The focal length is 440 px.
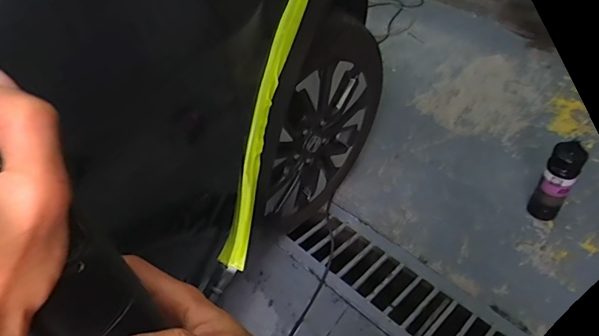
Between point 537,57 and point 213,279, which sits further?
point 537,57

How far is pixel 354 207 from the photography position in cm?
136.1

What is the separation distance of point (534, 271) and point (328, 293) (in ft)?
1.845

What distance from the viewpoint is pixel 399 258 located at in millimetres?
1207

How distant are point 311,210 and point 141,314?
1.041m

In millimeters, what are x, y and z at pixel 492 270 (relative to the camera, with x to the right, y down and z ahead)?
(514, 272, 1164)

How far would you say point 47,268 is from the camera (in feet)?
0.581

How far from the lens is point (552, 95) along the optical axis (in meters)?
1.720

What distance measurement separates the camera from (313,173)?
119.4cm

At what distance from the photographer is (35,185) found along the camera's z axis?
0.167 meters

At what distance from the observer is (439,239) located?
1.224m

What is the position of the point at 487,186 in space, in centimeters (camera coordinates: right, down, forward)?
(59.0, 5.8, 137.8)

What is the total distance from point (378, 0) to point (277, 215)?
1.795m

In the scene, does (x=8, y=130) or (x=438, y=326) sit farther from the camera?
(x=438, y=326)

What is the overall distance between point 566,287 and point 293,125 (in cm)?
83.0

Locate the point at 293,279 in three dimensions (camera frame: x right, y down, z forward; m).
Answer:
(-0.017, 0.301, 1.185)

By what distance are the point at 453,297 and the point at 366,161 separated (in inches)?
22.55

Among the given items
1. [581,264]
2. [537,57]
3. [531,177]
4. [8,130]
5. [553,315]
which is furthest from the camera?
[537,57]

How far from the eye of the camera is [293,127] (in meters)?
1.022

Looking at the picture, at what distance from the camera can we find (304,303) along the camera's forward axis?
113.3 cm

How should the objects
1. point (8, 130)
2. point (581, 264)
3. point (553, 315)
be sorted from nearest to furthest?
point (8, 130) < point (553, 315) < point (581, 264)

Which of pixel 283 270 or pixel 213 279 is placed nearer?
pixel 213 279

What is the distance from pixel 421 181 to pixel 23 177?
4.343ft
